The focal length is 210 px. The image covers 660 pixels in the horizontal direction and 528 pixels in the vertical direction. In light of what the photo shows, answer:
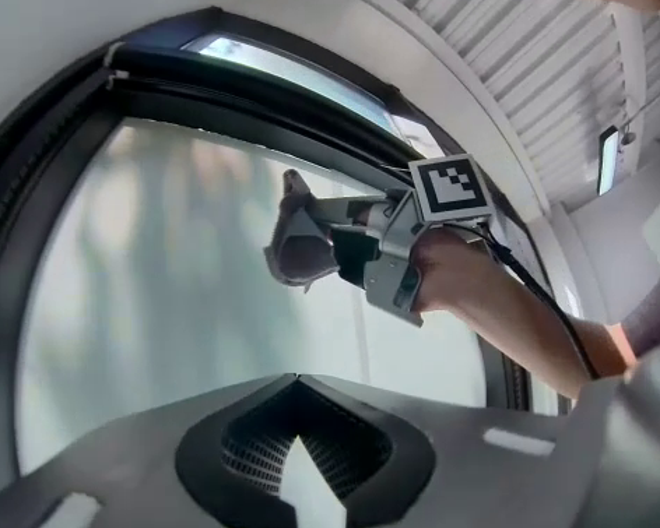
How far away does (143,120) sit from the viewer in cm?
22.1

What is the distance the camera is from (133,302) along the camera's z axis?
15.0 centimetres

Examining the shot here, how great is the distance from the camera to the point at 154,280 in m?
0.170

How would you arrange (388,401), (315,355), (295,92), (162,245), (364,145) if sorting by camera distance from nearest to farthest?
(388,401), (162,245), (315,355), (295,92), (364,145)

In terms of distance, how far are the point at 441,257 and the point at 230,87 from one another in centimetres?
34.3

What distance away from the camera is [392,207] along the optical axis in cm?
19.5

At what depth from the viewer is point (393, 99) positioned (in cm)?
93.1

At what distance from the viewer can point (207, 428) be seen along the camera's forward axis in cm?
4.9

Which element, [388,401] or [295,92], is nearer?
[388,401]

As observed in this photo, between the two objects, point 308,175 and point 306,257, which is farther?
point 308,175

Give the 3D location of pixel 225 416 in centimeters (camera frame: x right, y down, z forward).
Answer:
(-3.4, 5.4, 5.7)

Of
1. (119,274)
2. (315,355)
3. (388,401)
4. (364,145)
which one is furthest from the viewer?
(364,145)

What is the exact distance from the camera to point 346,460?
6.9cm

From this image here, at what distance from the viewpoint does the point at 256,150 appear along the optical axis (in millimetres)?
322

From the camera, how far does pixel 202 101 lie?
21.0cm

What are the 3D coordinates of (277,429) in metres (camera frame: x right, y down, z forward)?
(-0.022, 0.077, 0.080)

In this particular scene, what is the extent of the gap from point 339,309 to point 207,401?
0.746ft

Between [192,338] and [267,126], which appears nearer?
[192,338]

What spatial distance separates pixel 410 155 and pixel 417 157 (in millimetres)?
24

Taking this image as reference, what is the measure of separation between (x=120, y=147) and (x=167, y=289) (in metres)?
0.234

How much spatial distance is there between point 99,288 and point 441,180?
0.336m

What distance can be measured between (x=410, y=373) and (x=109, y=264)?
0.429 m

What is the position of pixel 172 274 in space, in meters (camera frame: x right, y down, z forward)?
(-0.164, 0.010, 0.183)
